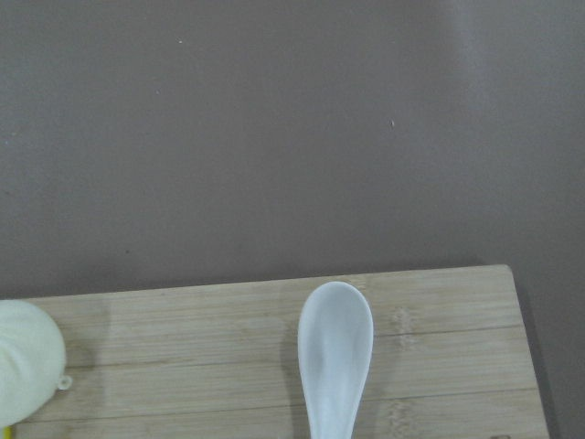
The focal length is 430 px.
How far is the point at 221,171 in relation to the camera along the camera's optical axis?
0.27 m

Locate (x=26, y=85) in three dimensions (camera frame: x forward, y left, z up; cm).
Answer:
(29.3, 18.4, 9.4)

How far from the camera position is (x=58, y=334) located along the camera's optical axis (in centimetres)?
20.9

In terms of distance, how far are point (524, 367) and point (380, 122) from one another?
164 millimetres

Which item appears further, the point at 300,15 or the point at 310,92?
the point at 300,15

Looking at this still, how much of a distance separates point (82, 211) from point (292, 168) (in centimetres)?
13.2

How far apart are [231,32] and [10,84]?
0.518 feet

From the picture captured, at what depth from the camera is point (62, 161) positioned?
0.27 metres

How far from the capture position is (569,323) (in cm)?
23.6

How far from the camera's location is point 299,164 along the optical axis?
270 millimetres

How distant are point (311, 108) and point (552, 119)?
158 mm

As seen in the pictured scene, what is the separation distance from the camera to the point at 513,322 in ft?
0.73

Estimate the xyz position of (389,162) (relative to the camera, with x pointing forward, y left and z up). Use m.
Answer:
(0.269, -0.061, 0.038)

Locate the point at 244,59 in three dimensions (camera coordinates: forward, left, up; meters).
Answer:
(0.296, 0.034, 0.113)

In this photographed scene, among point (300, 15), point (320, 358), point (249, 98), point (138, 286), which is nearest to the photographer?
point (320, 358)

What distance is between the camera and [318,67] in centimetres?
29.3

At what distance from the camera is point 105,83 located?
0.29 m

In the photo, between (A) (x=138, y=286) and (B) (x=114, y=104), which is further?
(B) (x=114, y=104)

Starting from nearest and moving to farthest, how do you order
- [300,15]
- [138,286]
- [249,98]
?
[138,286] → [249,98] → [300,15]

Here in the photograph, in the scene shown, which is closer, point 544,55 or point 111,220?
point 111,220

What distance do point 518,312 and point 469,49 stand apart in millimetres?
182

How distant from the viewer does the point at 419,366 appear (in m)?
0.21

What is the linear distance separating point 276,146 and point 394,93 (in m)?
0.09
